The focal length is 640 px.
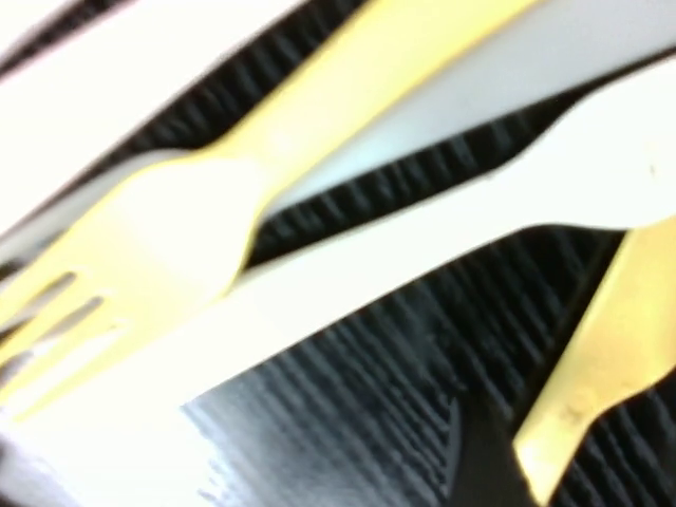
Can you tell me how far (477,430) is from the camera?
0.098 metres

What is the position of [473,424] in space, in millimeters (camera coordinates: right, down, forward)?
(21, 25, 100)

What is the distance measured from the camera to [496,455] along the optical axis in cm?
9.2

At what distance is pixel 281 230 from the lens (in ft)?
0.472

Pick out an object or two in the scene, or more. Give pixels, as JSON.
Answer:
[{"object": "knife", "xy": [592, 392]}, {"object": "white fork", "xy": [423, 243]}, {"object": "yellow fork", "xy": [160, 211]}]

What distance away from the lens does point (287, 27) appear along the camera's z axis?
129mm

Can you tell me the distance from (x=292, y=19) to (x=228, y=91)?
0.019 meters

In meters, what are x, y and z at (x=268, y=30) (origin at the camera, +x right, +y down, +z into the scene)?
(-0.013, -0.048, 0.129)

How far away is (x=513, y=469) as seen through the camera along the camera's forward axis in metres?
0.089

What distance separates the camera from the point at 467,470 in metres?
0.088

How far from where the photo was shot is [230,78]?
133 millimetres

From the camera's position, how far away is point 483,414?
0.104m
